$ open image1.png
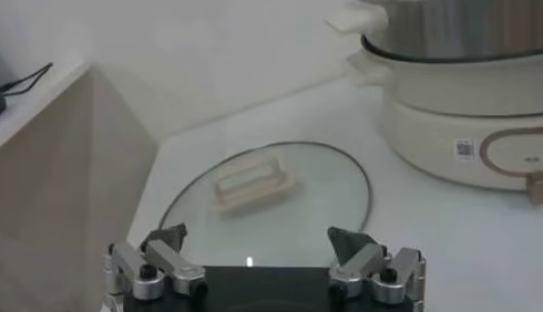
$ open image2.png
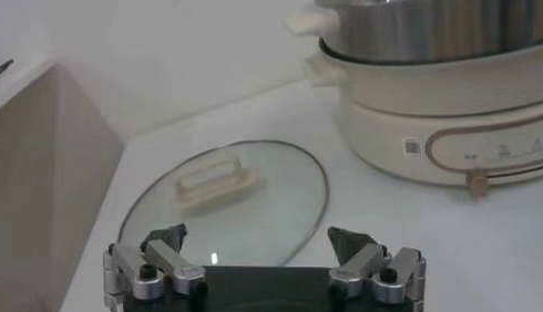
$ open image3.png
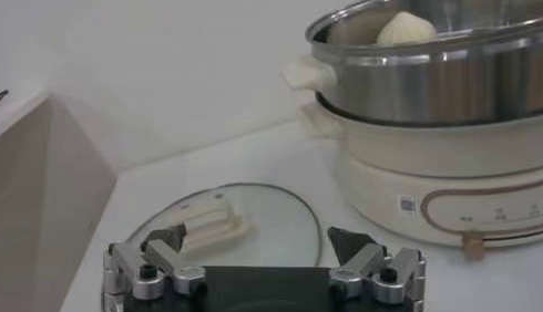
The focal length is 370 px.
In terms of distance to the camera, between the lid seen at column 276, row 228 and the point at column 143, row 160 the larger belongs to the point at column 143, row 160.
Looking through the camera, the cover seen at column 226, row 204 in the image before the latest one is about four hundred sixty-six millimetres away.
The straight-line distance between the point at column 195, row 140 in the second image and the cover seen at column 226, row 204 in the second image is two hundred fourteen millimetres.
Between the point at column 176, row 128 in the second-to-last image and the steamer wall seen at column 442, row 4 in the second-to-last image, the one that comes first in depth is the steamer wall seen at column 442, row 4 in the second-to-last image.
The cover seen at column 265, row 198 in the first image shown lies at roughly four hundred fifty-eight millimetres from the camera.
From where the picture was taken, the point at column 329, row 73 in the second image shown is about three hundred ninety-six millimetres away.
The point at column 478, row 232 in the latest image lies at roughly three hundred fifty-three millimetres from the camera.
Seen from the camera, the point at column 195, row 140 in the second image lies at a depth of six hundred forty-three millimetres.
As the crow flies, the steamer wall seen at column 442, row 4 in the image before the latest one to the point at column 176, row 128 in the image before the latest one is five hundred thirty-five millimetres.
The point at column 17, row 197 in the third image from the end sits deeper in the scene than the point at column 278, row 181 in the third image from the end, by three hundred forty-six millimetres.
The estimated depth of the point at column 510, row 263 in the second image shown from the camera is three hundred fifteen millimetres.
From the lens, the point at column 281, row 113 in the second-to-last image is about six hundred thirty-eight millimetres away.
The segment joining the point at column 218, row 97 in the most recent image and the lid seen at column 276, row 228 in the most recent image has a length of three hundred twenty-five millimetres.
